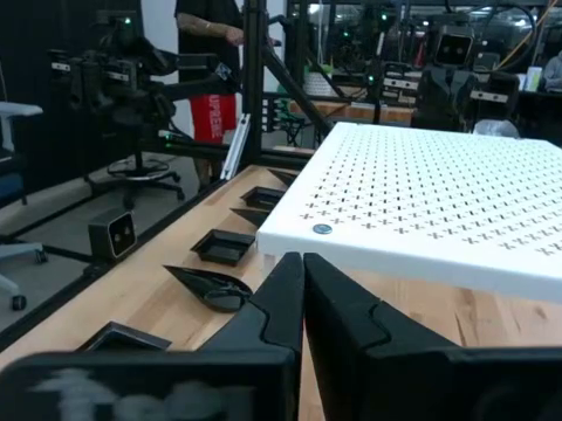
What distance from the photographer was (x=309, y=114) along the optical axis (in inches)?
29.38

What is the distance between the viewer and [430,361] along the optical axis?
0.043 metres

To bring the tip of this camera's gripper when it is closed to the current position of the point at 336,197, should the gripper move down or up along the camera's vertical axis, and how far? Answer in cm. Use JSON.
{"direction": "up", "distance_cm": 2.6}

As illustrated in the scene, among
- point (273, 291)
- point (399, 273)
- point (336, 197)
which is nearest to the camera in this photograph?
point (273, 291)

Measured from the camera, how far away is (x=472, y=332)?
354 mm

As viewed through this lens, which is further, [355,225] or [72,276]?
[72,276]

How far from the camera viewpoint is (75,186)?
9.176ft

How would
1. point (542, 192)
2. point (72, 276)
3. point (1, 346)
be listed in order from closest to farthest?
1. point (542, 192)
2. point (1, 346)
3. point (72, 276)

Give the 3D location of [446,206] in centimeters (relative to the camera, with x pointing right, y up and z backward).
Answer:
(9.6, 0.2, -22.4)

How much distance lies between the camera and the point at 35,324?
333 millimetres

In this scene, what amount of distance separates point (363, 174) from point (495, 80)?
15.04 inches

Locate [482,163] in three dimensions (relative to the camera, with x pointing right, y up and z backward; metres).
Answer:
(0.167, 0.039, -0.319)

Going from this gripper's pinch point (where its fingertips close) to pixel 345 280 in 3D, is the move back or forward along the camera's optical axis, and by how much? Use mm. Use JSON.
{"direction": "back", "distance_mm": 18}

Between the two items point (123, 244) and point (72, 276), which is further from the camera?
point (72, 276)

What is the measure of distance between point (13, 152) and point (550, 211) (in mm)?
1874

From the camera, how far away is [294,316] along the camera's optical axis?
7.0cm

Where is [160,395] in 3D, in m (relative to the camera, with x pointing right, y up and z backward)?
(-0.011, -0.017, -0.035)

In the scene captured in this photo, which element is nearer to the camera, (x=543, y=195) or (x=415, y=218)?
(x=415, y=218)

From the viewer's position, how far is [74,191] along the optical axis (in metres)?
2.709

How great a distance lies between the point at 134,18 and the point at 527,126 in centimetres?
383.5

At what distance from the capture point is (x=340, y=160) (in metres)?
0.303

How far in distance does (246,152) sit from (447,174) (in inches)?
21.82

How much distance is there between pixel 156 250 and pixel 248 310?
413 millimetres

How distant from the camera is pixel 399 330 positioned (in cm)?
6.6

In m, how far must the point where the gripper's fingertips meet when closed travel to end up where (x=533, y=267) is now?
0.112

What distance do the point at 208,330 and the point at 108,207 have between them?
2.416 m

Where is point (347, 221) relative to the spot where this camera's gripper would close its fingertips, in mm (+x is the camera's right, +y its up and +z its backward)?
(25, 12, -88)
